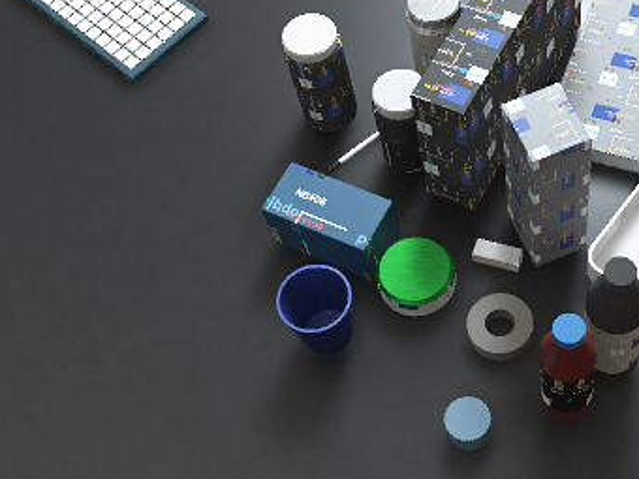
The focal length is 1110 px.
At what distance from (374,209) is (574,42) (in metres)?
0.36

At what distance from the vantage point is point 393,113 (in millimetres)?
1193

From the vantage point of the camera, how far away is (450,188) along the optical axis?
1.24 meters

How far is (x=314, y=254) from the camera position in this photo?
49.32 inches

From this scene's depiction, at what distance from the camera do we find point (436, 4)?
1215 millimetres

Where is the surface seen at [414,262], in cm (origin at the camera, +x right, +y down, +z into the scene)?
(10.3, 2.4, 119.5)

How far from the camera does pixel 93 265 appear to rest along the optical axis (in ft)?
4.30

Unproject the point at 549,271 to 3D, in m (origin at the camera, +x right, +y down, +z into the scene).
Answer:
(0.252, 0.035, 1.198)

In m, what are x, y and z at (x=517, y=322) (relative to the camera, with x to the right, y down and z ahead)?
(0.209, 0.087, 1.154)

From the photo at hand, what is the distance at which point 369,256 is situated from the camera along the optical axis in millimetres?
1192

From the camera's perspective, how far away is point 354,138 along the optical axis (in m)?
1.33

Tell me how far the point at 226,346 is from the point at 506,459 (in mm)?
332

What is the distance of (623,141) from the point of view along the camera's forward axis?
1.23 m

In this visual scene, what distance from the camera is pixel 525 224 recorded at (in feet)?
3.83
